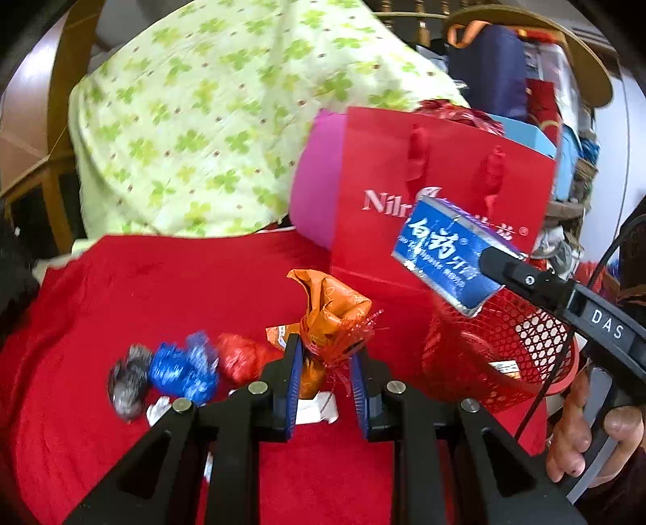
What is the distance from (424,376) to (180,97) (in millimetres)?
1123

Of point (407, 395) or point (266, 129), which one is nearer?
point (407, 395)

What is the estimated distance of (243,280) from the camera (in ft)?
1.644

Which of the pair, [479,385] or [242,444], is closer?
[242,444]

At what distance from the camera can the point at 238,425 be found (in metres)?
0.061

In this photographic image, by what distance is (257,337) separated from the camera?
374 mm

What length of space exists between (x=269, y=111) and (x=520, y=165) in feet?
2.735

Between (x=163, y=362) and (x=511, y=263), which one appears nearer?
(x=511, y=263)

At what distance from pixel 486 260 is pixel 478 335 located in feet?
1.031

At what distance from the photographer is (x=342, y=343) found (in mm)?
99

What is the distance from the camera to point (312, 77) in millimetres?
574

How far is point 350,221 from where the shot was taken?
0.410m

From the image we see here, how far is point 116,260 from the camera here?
1.585 feet

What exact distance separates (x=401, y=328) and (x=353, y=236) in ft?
0.578

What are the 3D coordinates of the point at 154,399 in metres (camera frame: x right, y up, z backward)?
(-0.237, -0.172, -0.258)

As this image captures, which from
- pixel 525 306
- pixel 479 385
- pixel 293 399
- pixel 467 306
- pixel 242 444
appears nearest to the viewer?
pixel 242 444

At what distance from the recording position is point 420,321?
40.9 centimetres

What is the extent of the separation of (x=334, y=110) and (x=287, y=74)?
0.220 meters

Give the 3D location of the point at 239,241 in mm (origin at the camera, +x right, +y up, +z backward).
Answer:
(-238, 103, -680)

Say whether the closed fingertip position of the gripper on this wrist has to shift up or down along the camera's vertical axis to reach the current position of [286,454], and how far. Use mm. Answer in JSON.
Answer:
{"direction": "down", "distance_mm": 161}

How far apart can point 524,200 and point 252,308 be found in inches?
19.47

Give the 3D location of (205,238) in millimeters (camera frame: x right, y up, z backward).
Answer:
(-355, 118, -689)

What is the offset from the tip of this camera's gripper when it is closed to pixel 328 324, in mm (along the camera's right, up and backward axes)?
(2, 16, 33)

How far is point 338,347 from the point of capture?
100mm

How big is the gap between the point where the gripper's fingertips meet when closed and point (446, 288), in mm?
94

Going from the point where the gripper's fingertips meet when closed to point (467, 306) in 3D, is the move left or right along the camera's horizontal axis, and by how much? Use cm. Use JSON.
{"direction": "right", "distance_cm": 9.7}

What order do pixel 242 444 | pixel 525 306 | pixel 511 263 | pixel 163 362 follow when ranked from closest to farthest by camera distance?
pixel 242 444, pixel 511 263, pixel 163 362, pixel 525 306
